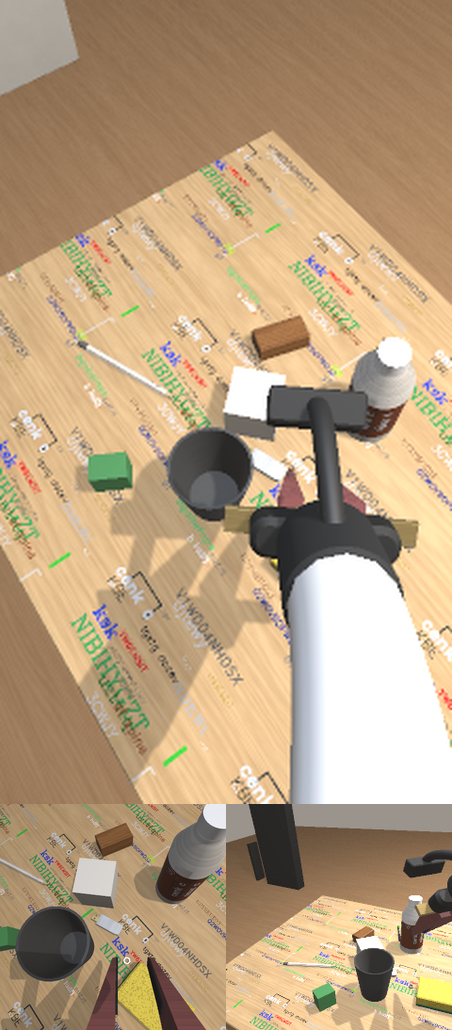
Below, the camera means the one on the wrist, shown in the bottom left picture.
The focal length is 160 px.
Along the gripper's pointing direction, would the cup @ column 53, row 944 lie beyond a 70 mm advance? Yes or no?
Yes.
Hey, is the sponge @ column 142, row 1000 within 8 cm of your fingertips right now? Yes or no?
No.
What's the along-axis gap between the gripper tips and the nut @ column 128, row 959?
Roughly 4.4 in ahead of the tips.
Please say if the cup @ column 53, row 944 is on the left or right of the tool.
The cup @ column 53, row 944? left.
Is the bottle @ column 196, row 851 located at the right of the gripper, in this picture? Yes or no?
Yes.
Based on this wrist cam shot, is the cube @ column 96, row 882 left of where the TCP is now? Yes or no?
Yes.
